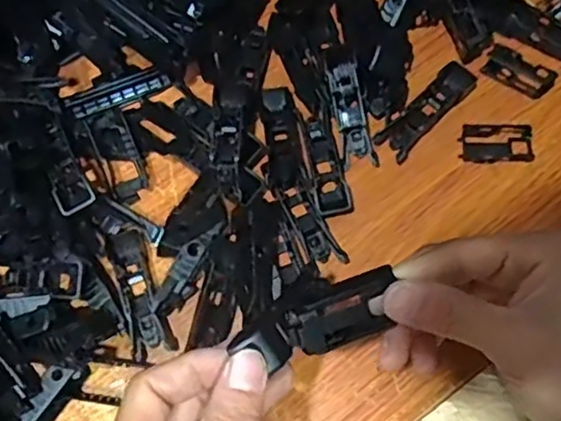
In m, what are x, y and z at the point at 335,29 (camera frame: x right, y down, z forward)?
(0.033, -0.109, 0.385)

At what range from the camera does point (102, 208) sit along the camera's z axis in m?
0.34

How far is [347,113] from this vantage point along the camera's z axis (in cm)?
35.9

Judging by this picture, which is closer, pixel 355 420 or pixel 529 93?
pixel 355 420

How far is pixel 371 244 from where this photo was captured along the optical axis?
0.34 meters

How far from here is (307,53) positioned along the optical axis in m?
0.37

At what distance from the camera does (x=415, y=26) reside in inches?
15.32

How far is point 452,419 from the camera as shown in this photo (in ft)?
1.24

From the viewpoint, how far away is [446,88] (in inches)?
14.29

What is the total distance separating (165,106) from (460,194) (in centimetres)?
17.6

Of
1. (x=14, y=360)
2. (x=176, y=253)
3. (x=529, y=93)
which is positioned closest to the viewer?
(x=14, y=360)

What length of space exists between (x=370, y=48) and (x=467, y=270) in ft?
0.48

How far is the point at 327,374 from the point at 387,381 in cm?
3.1

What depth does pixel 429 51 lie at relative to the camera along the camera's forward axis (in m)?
0.38

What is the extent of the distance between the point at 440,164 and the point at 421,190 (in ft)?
0.06

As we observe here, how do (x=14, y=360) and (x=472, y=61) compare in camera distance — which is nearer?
(x=14, y=360)

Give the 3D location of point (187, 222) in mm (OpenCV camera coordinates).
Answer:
(-49, 6, 331)

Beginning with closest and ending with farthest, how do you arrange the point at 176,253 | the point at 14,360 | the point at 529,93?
the point at 14,360, the point at 176,253, the point at 529,93

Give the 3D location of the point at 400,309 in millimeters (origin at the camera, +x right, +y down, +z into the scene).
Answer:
(46, 38, 243)

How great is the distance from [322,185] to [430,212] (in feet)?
0.20

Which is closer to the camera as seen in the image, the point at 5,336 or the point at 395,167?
the point at 5,336

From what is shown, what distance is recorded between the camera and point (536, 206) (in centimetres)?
34.4

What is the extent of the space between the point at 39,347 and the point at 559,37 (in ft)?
1.09
